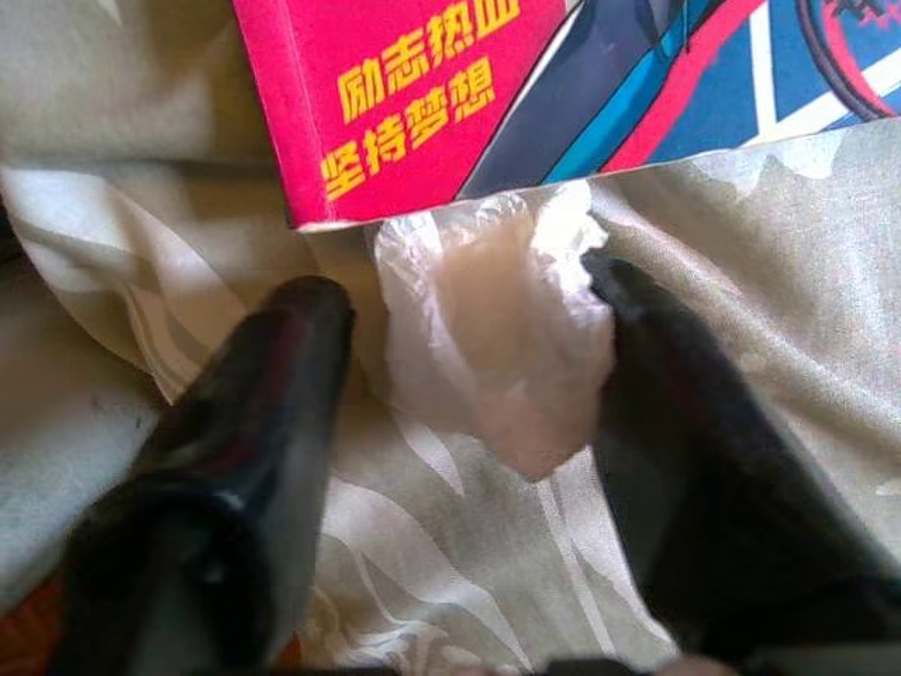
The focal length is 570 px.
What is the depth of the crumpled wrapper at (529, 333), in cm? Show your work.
Actual span ≈ 3.5 cm
Edges: (387, 350), (613, 323)
Span in the image = √((613 - 387)² + (350 - 323)²) = 228 px
Depth = focal length · actual span / span in the image = 570 · 3.5 / 228 = 8.8 cm
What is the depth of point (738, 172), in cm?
9.7
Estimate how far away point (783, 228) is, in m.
0.100
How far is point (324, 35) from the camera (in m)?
0.069
